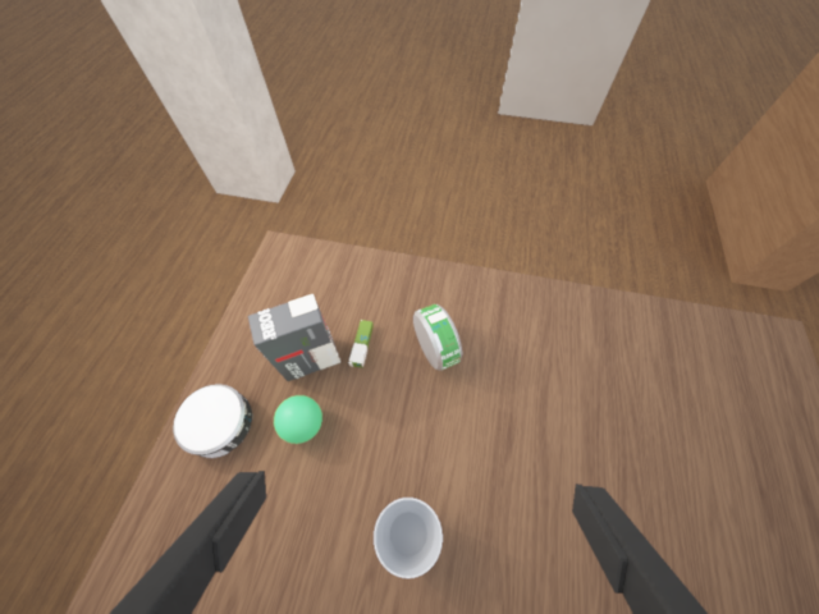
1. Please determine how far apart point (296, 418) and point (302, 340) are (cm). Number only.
9.1
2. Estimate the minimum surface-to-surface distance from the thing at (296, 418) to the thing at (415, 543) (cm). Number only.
12.5
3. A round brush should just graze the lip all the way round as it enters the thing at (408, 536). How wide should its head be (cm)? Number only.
6.4
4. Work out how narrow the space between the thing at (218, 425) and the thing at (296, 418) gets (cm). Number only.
3.9
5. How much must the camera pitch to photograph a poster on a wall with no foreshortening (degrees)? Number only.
60
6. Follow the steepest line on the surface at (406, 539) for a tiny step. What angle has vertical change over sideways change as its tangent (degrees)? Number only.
0
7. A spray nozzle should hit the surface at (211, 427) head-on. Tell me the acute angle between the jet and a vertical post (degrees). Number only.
0
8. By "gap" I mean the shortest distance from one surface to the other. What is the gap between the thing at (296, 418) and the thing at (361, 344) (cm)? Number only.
6.9
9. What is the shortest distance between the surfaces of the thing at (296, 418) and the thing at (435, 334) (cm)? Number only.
15.6
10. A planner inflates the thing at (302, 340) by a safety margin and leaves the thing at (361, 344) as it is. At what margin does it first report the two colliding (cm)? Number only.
1.5
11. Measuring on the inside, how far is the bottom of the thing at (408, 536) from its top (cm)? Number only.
6.4
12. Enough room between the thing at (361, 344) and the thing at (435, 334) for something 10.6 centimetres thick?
No.
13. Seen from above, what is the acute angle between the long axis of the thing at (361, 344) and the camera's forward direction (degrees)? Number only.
11
